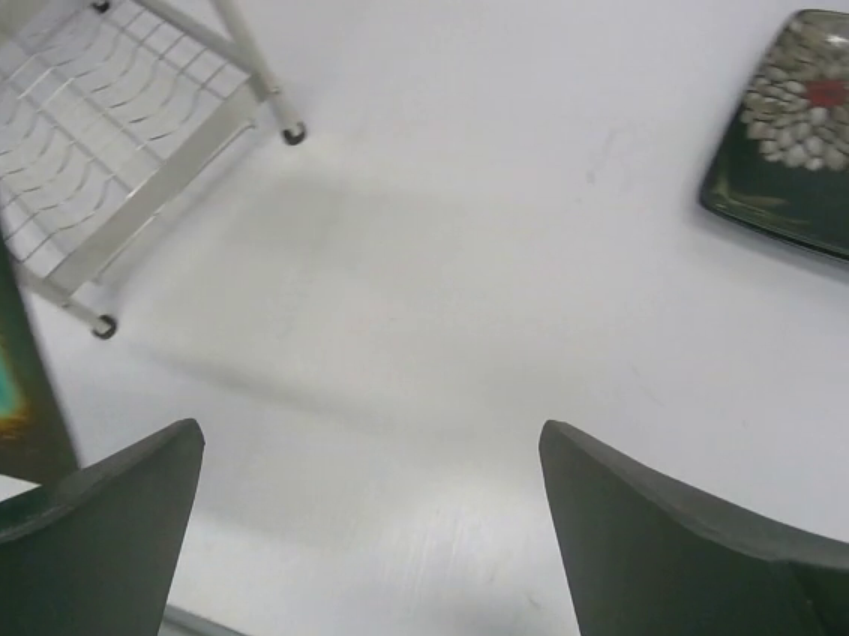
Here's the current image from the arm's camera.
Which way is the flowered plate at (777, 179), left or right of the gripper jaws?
right
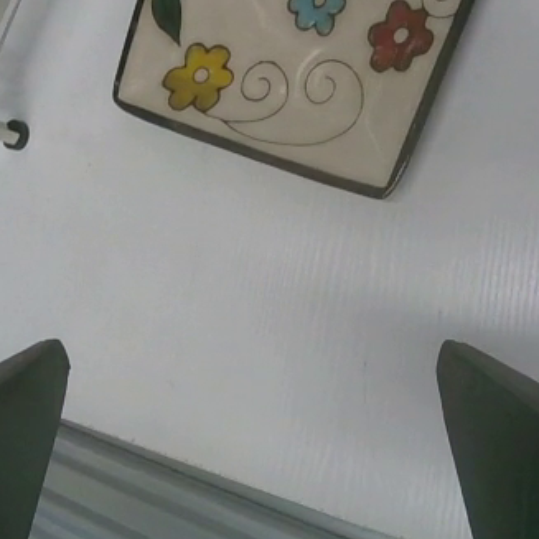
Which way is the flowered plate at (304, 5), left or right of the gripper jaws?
right
